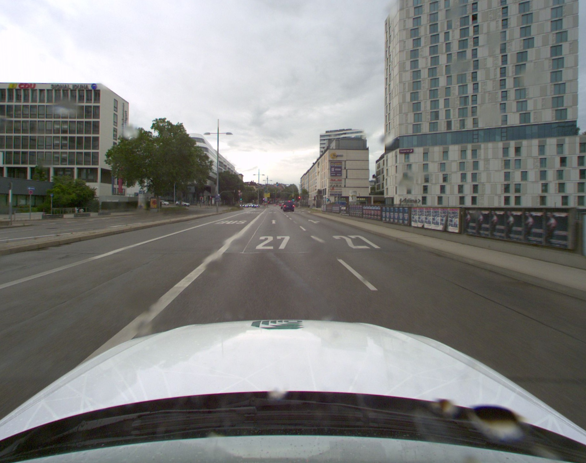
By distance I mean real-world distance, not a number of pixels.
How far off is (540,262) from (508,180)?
8441 centimetres

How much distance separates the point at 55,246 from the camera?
36.1 ft

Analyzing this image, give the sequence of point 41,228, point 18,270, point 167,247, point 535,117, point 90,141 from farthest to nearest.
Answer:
1. point 535,117
2. point 90,141
3. point 41,228
4. point 167,247
5. point 18,270

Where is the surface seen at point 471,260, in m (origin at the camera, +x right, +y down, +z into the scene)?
(4.41, 0.67, 8.22)

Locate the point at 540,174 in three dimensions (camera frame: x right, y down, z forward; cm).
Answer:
(5628, -1311, 7463)

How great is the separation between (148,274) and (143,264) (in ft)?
3.76

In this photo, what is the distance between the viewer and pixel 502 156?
77190 mm

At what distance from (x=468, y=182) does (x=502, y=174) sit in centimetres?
711

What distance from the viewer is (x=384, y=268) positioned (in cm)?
745

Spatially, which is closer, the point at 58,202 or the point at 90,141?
the point at 58,202

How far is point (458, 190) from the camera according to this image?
8143cm

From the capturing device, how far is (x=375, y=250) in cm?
1008

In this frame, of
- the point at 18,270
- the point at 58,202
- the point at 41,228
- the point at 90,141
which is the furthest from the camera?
the point at 90,141

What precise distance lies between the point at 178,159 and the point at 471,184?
70319 mm

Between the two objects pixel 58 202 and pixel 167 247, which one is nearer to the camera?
pixel 167 247

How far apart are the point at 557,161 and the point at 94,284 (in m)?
93.7

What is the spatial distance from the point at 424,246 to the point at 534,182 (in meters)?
83.2

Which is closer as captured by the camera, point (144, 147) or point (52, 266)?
point (52, 266)

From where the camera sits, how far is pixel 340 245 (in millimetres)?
11474

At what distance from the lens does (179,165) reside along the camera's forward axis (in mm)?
56108

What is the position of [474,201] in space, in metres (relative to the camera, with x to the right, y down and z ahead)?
(44.80, -7.63, 80.61)

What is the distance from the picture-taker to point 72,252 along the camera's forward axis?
9594 millimetres

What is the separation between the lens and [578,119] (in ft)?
233
